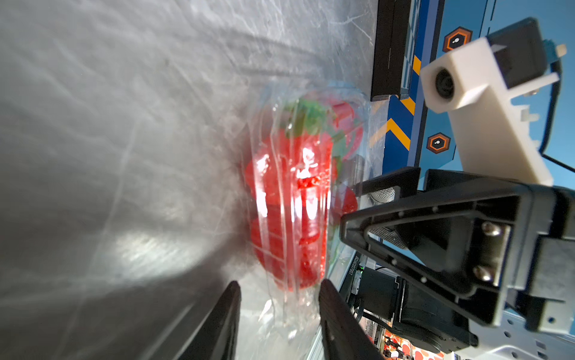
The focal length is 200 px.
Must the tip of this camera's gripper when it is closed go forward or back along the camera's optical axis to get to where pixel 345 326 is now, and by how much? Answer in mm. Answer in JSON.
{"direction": "back", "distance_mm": 29}

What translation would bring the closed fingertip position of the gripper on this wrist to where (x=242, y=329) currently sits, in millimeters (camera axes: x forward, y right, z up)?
(18, -22, -29)

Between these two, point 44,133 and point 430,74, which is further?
point 430,74

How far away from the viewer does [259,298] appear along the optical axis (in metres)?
0.122

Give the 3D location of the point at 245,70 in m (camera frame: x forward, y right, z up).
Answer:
(0.087, -0.016, 0.043)

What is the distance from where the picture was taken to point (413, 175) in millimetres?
180

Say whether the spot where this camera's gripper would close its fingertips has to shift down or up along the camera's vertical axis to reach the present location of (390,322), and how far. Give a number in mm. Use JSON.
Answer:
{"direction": "down", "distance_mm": 160}

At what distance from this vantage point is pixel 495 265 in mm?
101

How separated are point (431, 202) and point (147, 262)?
13.1 centimetres

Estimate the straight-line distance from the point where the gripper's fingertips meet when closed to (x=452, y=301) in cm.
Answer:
9.6

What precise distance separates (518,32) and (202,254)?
0.653 ft

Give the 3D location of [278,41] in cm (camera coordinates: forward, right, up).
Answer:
(10.2, -0.2, 6.5)

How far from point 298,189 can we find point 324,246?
0.034 m

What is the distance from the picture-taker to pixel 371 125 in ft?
1.063

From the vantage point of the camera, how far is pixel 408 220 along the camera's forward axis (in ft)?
0.369

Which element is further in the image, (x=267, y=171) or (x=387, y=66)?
(x=387, y=66)

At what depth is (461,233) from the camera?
11.0cm

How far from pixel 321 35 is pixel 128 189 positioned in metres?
0.145

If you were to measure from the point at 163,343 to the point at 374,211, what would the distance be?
0.112m

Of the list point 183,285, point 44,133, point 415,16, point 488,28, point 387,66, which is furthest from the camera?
point 488,28

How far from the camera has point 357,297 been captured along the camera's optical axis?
0.340 metres

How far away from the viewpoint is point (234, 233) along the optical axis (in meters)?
0.096

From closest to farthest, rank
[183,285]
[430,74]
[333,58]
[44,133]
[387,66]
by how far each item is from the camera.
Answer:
[44,133] → [183,285] → [430,74] → [333,58] → [387,66]

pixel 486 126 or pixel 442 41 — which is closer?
pixel 486 126

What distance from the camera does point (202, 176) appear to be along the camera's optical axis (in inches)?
3.04

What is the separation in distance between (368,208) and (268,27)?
0.341 feet

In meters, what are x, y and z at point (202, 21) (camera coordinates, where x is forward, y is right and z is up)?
(0.069, -0.027, 0.050)
